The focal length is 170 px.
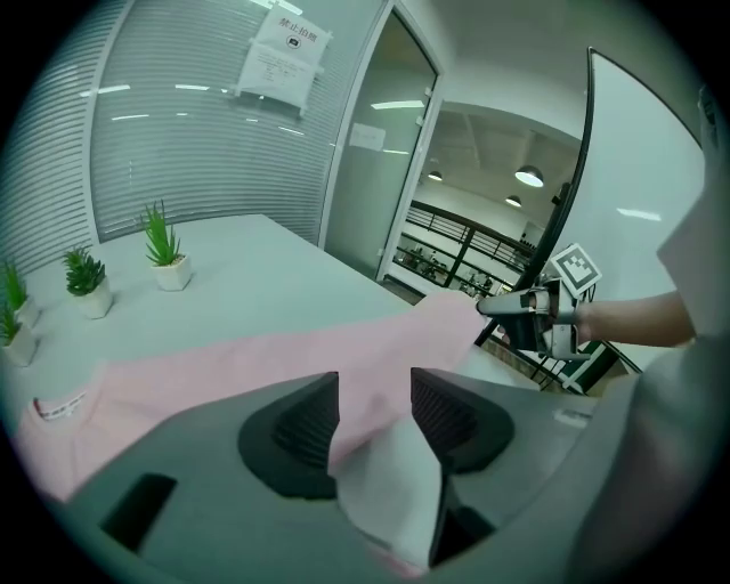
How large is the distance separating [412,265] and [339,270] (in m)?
2.04

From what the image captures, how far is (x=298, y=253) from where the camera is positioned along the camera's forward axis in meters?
0.39

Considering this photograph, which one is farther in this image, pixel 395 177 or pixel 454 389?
pixel 395 177

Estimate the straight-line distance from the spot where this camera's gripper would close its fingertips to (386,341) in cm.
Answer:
12.5

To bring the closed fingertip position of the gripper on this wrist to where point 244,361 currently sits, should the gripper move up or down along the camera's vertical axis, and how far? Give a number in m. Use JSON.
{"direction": "down", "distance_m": 0.023}

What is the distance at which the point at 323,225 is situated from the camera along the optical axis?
1.03m

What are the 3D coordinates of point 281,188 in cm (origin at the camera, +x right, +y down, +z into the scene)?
(-43.1, -48.4, 71.1)

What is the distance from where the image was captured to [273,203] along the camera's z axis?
720 millimetres

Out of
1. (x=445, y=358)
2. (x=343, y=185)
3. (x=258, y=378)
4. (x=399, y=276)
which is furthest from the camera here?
(x=399, y=276)

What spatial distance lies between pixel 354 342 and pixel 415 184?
1849mm

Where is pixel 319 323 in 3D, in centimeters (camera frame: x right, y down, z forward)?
(-6.9, 4.8, 22.9)

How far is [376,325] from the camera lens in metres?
0.26

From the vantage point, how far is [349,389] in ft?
0.53

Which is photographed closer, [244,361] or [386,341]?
[244,361]

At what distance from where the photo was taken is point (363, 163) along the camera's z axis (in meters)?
1.16

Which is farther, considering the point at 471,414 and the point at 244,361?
the point at 244,361

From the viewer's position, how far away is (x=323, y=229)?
41.43 inches

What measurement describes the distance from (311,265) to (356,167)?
1.16 metres

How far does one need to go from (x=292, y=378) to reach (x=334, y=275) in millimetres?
228

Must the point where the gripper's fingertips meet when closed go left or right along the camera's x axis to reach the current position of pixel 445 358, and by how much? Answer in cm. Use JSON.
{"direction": "right", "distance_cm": 10.0}

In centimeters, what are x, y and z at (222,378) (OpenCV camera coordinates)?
(-14.2, 8.7, 12.5)

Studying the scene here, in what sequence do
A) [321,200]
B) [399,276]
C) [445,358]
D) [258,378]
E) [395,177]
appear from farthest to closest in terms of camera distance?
1. [399,276]
2. [395,177]
3. [321,200]
4. [445,358]
5. [258,378]

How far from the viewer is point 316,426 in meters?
0.07

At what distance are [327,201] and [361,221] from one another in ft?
1.80

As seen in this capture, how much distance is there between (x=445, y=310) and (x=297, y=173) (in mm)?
906

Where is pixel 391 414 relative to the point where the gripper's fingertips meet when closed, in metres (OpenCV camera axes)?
(0.014, 0.073, 0.038)

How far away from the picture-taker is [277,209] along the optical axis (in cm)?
75.4
